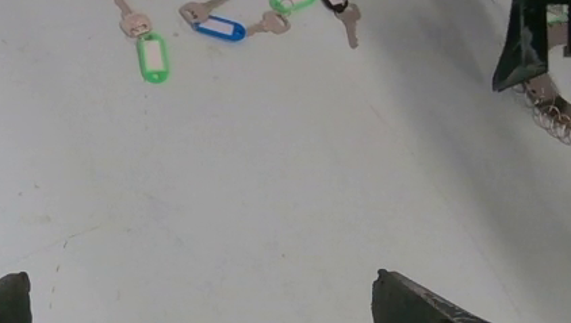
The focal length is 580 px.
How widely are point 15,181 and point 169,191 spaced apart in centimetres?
11.6

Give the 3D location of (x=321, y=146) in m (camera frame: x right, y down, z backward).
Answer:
(0.028, -0.012, -0.503)

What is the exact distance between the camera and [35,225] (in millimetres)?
403

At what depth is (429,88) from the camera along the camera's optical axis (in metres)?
0.567

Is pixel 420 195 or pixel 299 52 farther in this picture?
pixel 299 52

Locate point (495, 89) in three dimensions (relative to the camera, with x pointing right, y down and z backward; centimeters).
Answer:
(19.1, -6.4, -57.4)

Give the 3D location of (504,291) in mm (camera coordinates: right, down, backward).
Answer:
(175, 106, -489)

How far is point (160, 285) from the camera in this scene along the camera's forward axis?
408mm

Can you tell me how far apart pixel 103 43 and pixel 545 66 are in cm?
36.2

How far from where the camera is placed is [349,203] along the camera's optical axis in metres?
0.485

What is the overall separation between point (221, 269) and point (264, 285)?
35 millimetres

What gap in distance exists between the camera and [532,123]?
58.1 centimetres

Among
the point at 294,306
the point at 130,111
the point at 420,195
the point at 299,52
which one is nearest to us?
the point at 294,306

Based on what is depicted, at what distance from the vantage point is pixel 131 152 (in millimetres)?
452

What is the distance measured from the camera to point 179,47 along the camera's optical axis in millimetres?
510

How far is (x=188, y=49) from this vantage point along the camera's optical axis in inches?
20.15

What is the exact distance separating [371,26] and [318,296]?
0.277 metres

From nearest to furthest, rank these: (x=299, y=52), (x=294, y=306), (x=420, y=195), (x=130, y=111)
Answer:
(x=294, y=306)
(x=130, y=111)
(x=420, y=195)
(x=299, y=52)

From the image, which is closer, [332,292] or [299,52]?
[332,292]

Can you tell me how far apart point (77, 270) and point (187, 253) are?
0.081 meters

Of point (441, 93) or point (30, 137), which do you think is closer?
point (30, 137)

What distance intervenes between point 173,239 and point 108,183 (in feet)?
0.220

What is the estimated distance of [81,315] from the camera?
15.07 inches
